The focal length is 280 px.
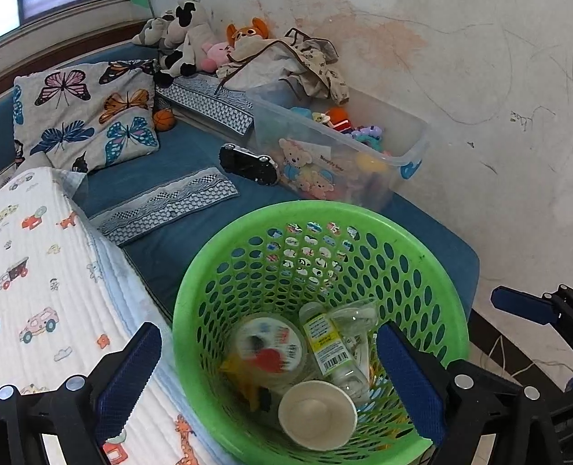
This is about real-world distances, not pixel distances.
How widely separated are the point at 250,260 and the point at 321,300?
0.161 metres

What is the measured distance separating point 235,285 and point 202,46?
1.005m

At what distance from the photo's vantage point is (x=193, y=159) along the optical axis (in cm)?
86.4

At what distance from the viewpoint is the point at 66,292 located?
0.656 ft

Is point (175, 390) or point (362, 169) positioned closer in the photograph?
point (175, 390)

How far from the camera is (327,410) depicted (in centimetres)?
22.2

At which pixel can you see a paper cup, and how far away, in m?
(317, 413), 0.219 m

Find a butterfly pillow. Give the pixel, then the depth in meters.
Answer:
[85, 120], 0.749 meters

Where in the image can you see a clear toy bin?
[340,156]

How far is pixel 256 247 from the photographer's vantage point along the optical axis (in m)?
0.294

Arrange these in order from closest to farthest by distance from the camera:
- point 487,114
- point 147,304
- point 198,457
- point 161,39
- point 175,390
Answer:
point 198,457, point 175,390, point 147,304, point 487,114, point 161,39

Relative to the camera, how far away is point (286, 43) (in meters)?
0.691

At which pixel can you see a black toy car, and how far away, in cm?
[249,163], 76.2 cm

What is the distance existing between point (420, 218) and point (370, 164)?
0.336 meters

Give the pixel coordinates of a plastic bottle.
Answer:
(329, 347)

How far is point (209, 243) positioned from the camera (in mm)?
244

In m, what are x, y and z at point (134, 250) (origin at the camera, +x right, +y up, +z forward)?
(-0.364, -0.040, 0.605)

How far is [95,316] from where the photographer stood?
0.626 feet

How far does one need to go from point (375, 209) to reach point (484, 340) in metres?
0.766

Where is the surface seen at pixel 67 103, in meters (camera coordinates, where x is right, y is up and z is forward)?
(-0.757, 0.475, 0.684)

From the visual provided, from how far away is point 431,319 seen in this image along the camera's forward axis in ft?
0.882

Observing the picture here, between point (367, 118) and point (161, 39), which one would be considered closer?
point (367, 118)

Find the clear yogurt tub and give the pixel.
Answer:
[270,350]
